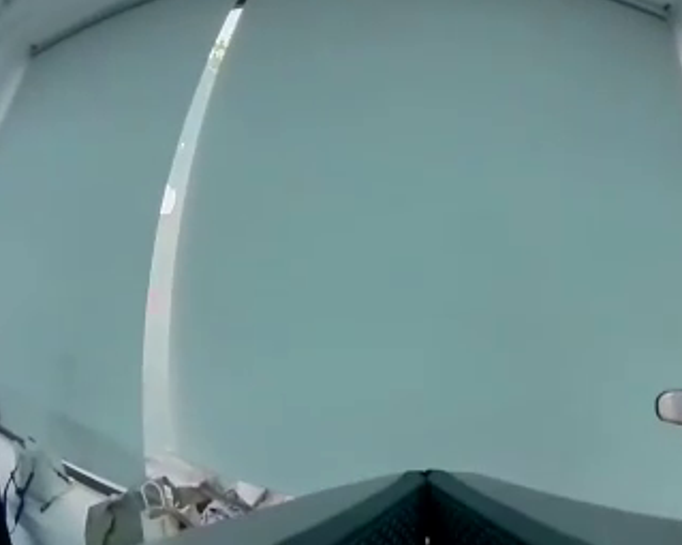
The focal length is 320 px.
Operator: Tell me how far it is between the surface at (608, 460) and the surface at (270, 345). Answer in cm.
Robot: approx. 98 centimeters
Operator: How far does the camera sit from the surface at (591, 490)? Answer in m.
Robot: approx. 0.57 meters
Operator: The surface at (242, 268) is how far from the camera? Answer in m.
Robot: approx. 0.93 meters
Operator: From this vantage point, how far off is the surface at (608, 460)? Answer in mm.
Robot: approx. 567 millimeters
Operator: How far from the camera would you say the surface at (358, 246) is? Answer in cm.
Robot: approx. 86 centimeters
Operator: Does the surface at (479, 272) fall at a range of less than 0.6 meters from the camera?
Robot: no
